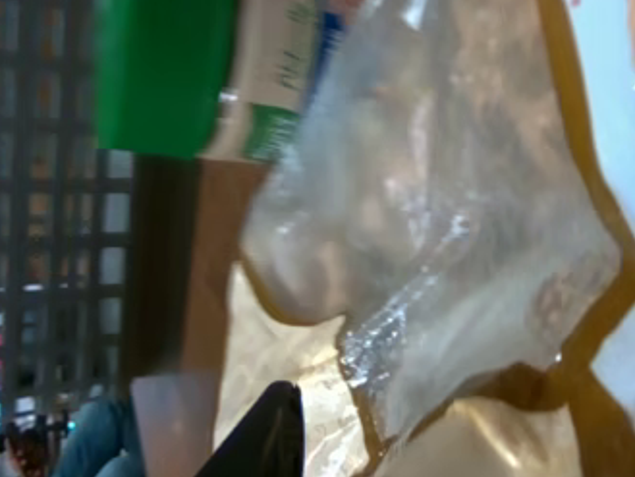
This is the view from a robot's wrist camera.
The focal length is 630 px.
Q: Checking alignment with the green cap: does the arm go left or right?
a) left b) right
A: a
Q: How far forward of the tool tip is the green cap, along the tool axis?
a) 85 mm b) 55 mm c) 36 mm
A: a
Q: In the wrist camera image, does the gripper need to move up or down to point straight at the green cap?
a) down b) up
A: b
